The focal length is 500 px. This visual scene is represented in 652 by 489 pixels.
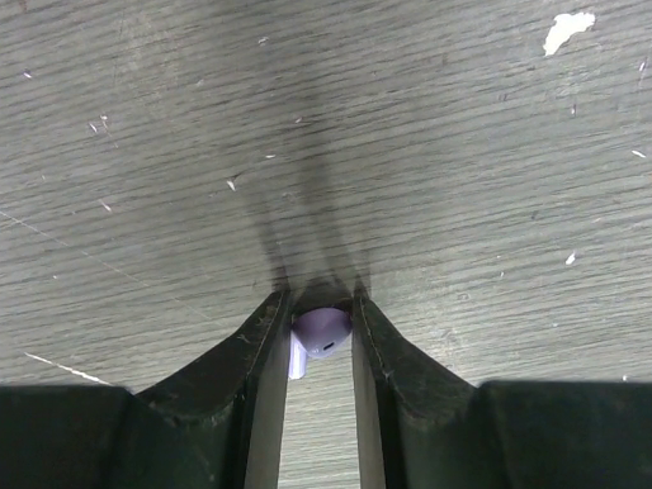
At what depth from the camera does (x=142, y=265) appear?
5.62 inches

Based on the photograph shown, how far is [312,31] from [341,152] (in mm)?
29

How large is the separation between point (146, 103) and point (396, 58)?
0.057 metres

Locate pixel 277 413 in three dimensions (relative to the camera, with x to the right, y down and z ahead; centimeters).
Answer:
(-1.1, 3.8, 11.1)

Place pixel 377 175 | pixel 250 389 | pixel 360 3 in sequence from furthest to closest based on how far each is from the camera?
1. pixel 377 175
2. pixel 360 3
3. pixel 250 389

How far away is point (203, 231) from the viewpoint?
0.443 ft

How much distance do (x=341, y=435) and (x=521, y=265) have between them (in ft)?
0.323

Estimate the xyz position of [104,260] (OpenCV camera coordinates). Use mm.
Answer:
(-63, 5, 142)

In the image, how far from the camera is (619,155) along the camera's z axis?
11.9 centimetres

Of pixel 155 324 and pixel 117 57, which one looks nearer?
pixel 117 57

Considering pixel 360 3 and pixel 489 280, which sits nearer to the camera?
pixel 360 3

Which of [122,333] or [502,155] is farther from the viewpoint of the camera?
[122,333]

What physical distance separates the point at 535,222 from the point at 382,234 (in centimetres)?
4.1

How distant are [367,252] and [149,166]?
61 mm

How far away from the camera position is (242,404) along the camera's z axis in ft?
0.230

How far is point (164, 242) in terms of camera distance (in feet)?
0.451

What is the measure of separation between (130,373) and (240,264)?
2.59 inches

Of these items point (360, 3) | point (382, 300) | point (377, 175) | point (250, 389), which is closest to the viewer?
point (250, 389)

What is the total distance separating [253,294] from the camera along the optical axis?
0.148 m

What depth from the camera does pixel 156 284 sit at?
0.147 meters

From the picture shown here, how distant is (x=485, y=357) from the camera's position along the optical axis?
0.535 ft

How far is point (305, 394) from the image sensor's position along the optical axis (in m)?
0.177

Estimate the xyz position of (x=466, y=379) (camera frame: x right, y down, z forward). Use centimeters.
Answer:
(4.8, 4.6, 17.0)
